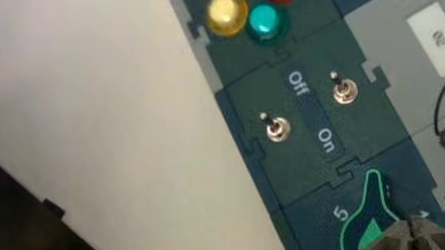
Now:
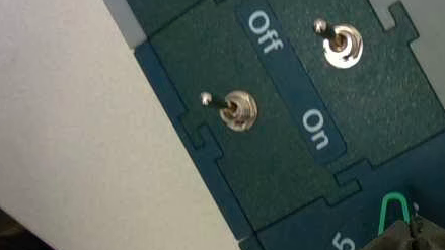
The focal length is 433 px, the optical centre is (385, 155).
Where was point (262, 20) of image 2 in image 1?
[297, 77]
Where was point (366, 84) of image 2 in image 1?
[358, 113]
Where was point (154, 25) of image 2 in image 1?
[229, 80]
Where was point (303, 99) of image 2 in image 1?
[319, 122]
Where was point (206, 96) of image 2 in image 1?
[262, 116]
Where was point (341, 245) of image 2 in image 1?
[339, 214]
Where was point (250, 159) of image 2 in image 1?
[283, 159]
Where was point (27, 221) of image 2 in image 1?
[90, 236]
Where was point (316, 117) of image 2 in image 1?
[327, 133]
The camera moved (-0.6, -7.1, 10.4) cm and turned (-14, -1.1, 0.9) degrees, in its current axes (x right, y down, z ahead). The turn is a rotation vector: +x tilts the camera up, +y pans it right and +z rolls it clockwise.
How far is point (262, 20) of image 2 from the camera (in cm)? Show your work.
In image 1: (297, 77)
Lens distortion: small
Corrected for the turn = (297, 77) rotated by (14, 1.1, -0.9) degrees = (297, -38)
Parallax in y = -38 - 20 = -58 px
Pixels from centre = -38 - 155 = -193 px
Depth = (focal length * move down - pixels from centre * move ahead) / parallax = (433 * (-7.1) - (-193) * 10.4) / (-58) = (-3074.3 - (-2007.2)) / (-58) = -1067.1 / (-58) = 18.4 cm
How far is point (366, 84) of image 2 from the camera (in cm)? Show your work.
In image 1: (358, 113)
Lens distortion: small
Corrected for the turn = (358, 113) rotated by (14, 1.1, -0.9) degrees = (364, 2)
Parallax in y = 2 - 84 = -82 px
Pixels from centre = 2 - 155 = -153 px
Depth = (focal length * move down - pixels from centre * move ahead) / parallax = (433 * (-7.1) - (-153) * 10.4) / (-82) = (-3074.3 - (-1591.2)) / (-82) = -1483.1 / (-82) = 18.1 cm
